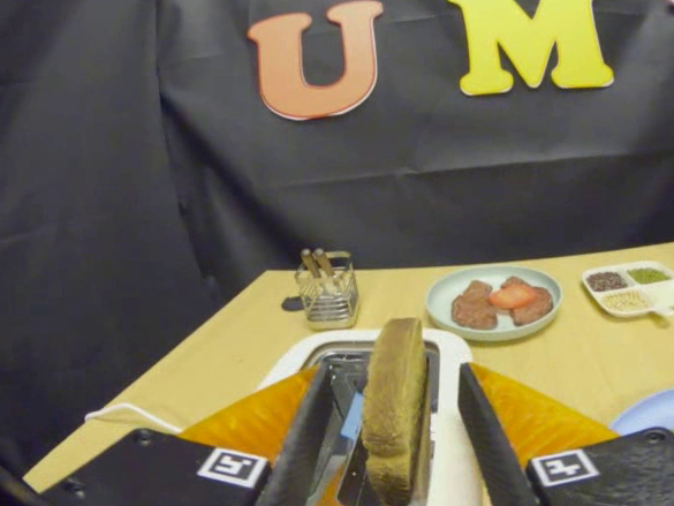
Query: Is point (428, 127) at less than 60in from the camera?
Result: Yes
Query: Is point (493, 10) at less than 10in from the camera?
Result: No
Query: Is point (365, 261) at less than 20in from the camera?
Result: No
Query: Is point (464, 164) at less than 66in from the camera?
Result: Yes
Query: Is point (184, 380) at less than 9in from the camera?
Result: No
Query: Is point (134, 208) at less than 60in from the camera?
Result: Yes
